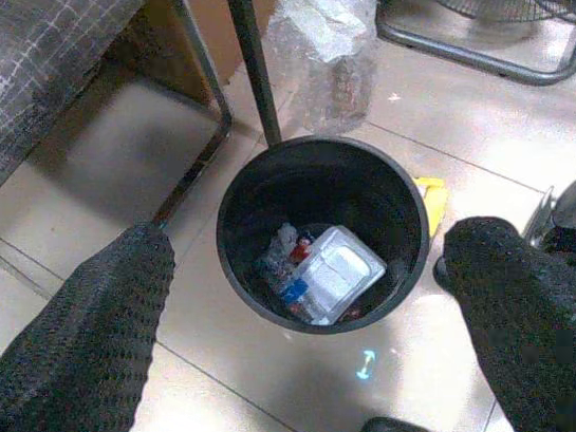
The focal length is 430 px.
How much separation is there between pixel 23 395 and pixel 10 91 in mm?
477

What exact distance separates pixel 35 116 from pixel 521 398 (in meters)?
0.51

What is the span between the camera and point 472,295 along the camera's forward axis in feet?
0.30

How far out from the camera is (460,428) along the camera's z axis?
64.5 centimetres

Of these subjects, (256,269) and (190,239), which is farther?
(190,239)

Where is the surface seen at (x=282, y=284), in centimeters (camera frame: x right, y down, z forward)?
(-0.9, 10.9, 68.4)

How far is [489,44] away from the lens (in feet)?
2.95

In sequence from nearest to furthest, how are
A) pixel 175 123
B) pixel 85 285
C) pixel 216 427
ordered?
1. pixel 85 285
2. pixel 216 427
3. pixel 175 123

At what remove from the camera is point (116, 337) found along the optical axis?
0.07 meters

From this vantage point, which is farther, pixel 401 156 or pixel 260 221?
pixel 401 156

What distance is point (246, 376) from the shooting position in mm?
691

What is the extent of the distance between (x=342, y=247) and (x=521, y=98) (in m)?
0.50

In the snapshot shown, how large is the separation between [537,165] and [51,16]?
797 mm

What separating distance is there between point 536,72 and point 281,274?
628 millimetres

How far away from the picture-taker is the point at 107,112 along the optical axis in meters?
0.90

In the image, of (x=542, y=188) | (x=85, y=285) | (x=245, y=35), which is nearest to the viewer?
(x=85, y=285)

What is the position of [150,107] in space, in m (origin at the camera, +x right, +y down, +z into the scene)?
(-0.292, -0.230, 0.901)

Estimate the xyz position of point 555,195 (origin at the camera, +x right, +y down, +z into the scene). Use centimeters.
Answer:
(27.7, -2.1, 45.5)

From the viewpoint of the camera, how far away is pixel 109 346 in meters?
0.07

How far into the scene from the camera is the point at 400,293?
1.599 feet

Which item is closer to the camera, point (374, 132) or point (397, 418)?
point (397, 418)

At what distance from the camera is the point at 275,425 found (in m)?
0.66

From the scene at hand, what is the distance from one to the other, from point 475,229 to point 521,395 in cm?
3.3
